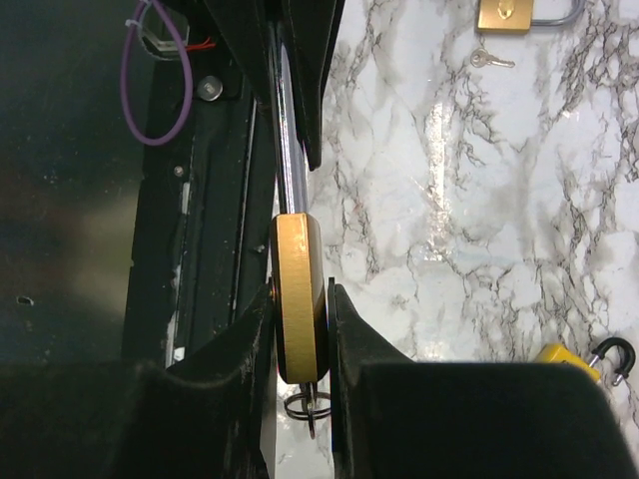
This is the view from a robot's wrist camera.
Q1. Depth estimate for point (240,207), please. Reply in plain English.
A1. 0.436 meters or so.

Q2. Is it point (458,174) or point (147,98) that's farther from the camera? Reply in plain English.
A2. Probably point (147,98).

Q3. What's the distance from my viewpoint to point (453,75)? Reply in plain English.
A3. About 0.409 meters.

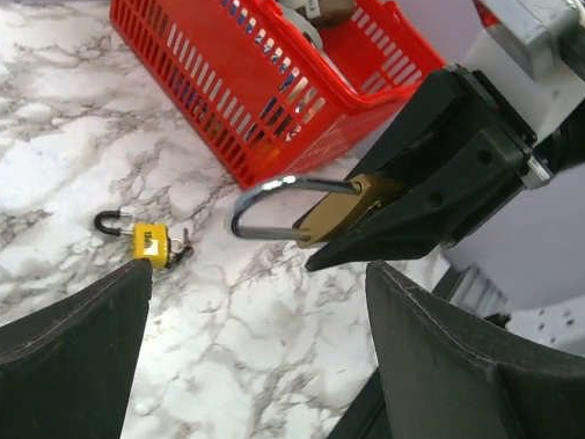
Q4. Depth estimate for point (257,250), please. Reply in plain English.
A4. 0.609 meters or so.

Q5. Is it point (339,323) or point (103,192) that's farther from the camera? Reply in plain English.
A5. Probably point (339,323).

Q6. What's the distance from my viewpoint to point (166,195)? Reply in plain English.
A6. About 0.575 meters.

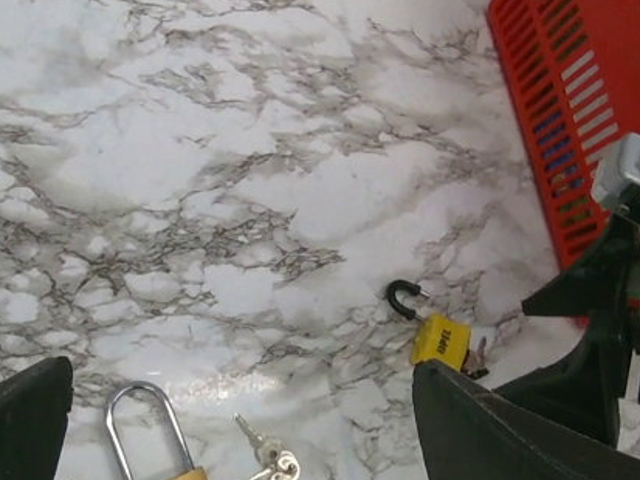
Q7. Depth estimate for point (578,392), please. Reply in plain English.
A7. 0.362 meters or so.

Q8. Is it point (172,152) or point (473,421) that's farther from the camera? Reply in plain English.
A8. Probably point (172,152).

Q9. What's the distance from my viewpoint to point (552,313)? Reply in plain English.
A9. About 0.469 meters.

